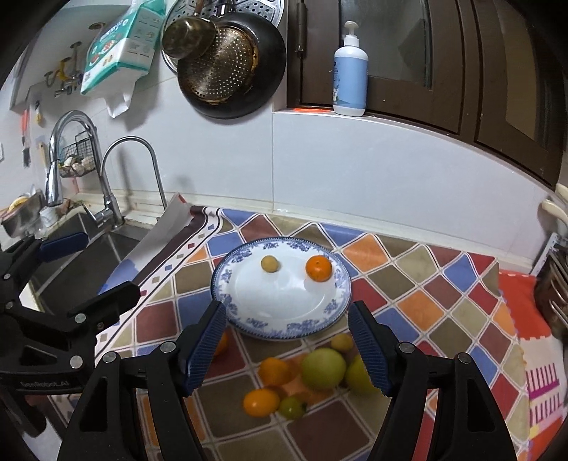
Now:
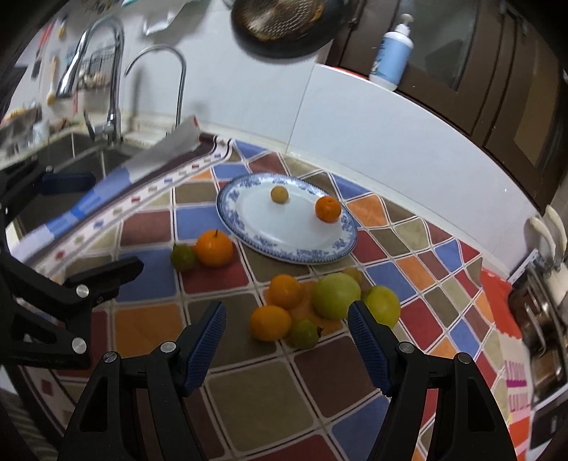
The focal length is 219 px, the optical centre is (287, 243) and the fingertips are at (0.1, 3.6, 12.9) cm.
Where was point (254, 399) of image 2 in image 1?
[253, 458]
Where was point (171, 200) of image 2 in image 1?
[173, 289]
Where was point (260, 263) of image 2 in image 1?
[254, 345]
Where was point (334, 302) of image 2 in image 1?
[319, 378]
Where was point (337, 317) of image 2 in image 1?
[324, 389]
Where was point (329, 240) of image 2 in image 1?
[320, 305]
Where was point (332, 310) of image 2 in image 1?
[318, 384]
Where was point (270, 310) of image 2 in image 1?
[260, 393]
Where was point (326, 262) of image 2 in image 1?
[317, 331]
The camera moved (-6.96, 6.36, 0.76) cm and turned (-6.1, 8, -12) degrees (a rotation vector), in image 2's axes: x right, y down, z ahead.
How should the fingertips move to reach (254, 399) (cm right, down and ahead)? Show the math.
In image 1: (253, 458)
Lens distortion: too large to triangulate
Depth ≈ 14.1 cm
Right of the camera ≈ -2.7 cm
Down from the camera ≈ 12.4 cm
Offset = (right, down, depth) - fingertips = (-2.7, 12.4, 14.1) - (0.1, 3.6, 12.9) = (-2.8, 8.8, 1.2) cm
Would closing now pinch that exact spot? no
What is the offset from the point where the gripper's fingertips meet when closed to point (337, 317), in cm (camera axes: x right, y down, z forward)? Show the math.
In image 1: (324, 389)
Lens distortion: large, but it mostly cancels out here
With the camera's turn undone = (324, 389) rotated by (6.1, -8, 12) degrees = (265, 358)
Parallax in x = 265 - 337 = -72 px
Pixels from centre = 265 - 287 = -22 px
Depth = (focal length × move right - pixels from centre × move ahead) / parallax = (219 × (-6.96) - (-22) × 0.76) / (-72) = (-1524.24 - (-16.72)) / (-72) = -1507.52 / (-72) = 20.9 cm
Right of the camera ≈ 5.0 cm
Down from the camera ≈ 7.4 cm
Offset = (right, down, depth) - fingertips = (5.0, 7.4, 20.9) - (0.1, 3.6, 12.9) = (4.9, 3.8, 8.0) cm
Would closing now pinch that exact spot? no
